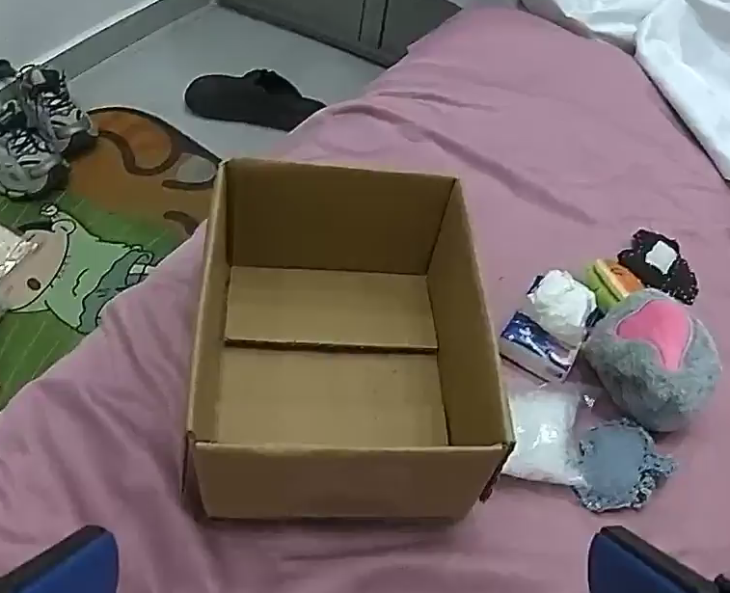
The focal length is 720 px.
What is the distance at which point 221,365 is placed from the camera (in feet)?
1.386

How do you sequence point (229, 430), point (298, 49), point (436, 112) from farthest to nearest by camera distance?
point (298, 49) > point (436, 112) > point (229, 430)

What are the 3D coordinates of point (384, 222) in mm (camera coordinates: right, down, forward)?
(12, -47, 454)

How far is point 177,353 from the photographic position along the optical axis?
41.9 cm

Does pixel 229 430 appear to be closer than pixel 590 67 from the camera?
Yes

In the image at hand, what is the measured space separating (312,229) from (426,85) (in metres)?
0.268

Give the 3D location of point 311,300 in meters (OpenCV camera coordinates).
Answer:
(-0.034, 0.002, 0.463)

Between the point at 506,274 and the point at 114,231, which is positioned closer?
the point at 506,274

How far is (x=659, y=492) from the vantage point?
1.298ft

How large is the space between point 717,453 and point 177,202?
0.935 m

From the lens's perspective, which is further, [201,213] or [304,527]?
[201,213]

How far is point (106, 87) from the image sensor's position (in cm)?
136.8

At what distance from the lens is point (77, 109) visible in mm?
1187

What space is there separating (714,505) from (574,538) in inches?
3.91

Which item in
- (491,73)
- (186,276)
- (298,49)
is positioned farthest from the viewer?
(298,49)

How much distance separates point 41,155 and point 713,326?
1.029 metres

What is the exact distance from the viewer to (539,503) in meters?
0.387

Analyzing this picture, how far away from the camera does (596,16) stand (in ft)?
2.504

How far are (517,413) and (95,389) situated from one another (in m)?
0.247

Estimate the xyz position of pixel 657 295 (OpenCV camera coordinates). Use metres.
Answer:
(0.181, -0.003, 0.419)

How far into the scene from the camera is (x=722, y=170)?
62.5 centimetres

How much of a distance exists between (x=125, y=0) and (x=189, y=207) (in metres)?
0.621

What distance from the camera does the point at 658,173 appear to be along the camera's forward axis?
613mm
